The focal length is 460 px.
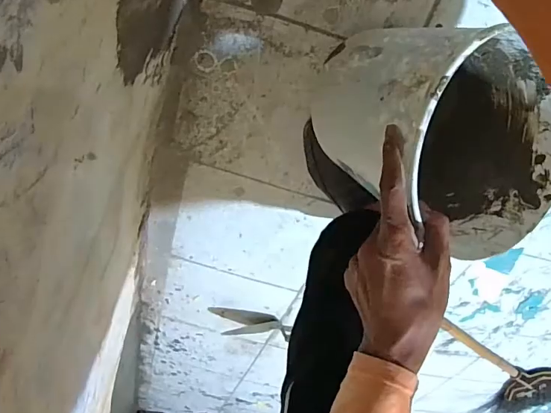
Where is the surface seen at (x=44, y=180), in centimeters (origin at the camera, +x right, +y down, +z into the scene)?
(-15.7, -1.3, 28.5)

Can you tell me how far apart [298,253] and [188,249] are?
0.240 m

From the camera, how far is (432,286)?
0.349 metres

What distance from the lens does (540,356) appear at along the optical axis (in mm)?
1291

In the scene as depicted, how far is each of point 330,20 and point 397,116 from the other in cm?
26.2

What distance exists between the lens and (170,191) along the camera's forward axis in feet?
2.803

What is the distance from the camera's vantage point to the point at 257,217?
2.875 feet

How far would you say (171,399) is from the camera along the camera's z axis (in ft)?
5.884

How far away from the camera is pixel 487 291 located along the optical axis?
0.975 m

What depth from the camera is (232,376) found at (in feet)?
4.848

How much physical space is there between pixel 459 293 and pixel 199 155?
0.652 m

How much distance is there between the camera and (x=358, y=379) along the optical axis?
0.357m

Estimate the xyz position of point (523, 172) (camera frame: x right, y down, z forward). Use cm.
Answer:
(29.3, -3.2, 48.8)

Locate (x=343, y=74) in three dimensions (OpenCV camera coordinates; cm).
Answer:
(7.5, -14.6, 49.0)

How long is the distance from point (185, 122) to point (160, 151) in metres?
0.081

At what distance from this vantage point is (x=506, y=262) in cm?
88.4
